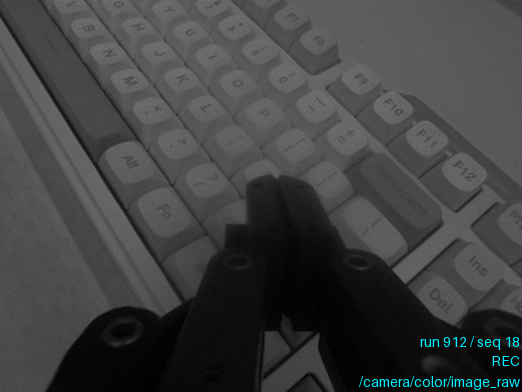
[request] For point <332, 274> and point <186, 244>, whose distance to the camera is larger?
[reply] point <186, 244>
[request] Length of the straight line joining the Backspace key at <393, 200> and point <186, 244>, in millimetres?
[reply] roughly 76 mm
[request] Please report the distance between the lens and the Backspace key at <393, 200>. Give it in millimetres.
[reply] roughly 131 mm
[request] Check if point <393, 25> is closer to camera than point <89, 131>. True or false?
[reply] false
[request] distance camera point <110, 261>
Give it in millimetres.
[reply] roughly 134 mm
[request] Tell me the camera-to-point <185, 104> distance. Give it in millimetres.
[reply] roughly 144 mm
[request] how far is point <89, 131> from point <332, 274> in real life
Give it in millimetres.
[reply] roughly 105 mm
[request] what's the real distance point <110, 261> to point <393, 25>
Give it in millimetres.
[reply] roughly 242 mm
